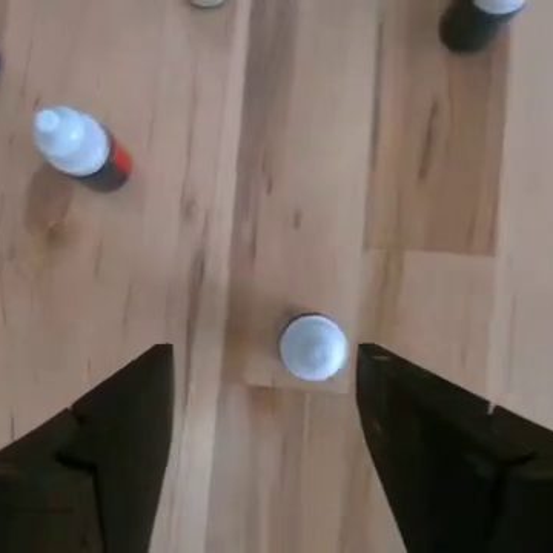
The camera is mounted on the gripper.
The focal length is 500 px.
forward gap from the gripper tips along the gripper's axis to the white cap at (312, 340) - 1.8 cm
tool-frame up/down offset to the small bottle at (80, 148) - 4.1 cm up
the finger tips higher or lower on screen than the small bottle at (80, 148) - lower
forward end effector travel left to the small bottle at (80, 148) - 4.6 cm
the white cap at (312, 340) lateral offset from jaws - 1.2 cm right
